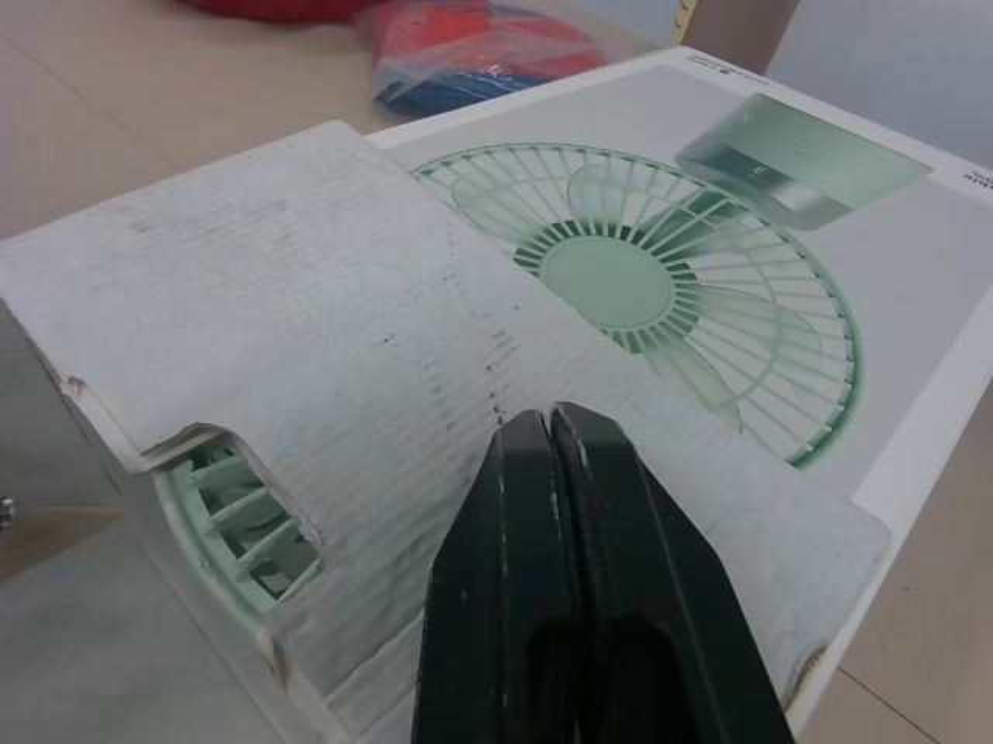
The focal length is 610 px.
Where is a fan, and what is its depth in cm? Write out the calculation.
Pixel: (702, 287)
Edges: (506, 145), (854, 398)
Span in the image = sqrt((854 - 506)^2 + (398 - 145)^2) = 430 px
True span: about 10.6 cm
Depth = focal length * true span / span in the image = 610 * 10.6 / 430 = 15.0 cm
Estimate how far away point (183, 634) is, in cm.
15.5
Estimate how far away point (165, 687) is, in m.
0.147
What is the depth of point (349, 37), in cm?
43.2
